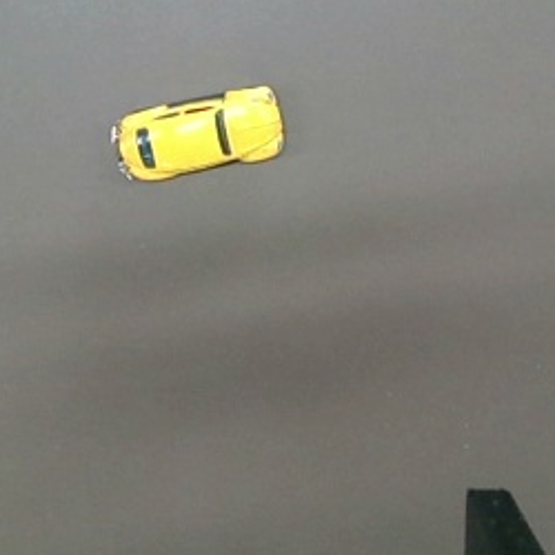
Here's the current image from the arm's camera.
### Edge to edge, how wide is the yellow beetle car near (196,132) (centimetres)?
4.6cm

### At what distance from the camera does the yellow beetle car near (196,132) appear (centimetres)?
54.5cm

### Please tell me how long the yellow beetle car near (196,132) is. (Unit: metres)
0.110m

